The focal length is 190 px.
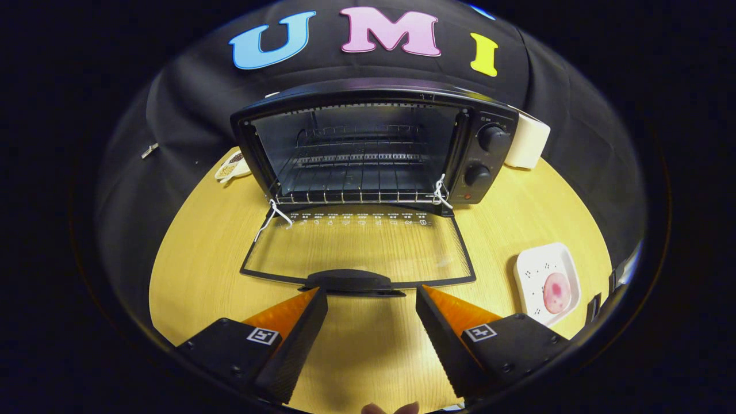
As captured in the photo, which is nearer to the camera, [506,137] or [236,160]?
[506,137]

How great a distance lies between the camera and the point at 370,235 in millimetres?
264

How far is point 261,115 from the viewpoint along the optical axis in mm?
147

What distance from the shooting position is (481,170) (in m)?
0.214

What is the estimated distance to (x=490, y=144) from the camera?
0.173 meters

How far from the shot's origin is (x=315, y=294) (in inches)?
5.06

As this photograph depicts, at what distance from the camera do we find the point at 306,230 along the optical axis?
27.2 cm

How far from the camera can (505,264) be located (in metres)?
0.217

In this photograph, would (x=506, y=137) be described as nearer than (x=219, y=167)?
Yes

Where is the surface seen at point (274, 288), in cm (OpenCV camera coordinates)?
(-13.2, 11.4, 20.9)

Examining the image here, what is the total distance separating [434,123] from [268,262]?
13.74 inches

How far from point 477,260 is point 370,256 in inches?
5.95

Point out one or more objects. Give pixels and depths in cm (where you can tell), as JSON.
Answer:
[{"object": "black handle", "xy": [353, 282]}, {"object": "white square plate", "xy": [532, 270]}, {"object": "small white dish", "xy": [230, 168], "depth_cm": 39.3}, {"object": "black toaster oven", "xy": [483, 155], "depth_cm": 20.2}]

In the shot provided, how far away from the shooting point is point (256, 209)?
30.5 centimetres

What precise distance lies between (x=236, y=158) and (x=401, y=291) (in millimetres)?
561

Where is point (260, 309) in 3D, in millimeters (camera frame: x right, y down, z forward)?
(-151, 145, 187)

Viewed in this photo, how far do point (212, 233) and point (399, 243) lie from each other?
352mm

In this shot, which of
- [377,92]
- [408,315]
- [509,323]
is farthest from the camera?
[408,315]
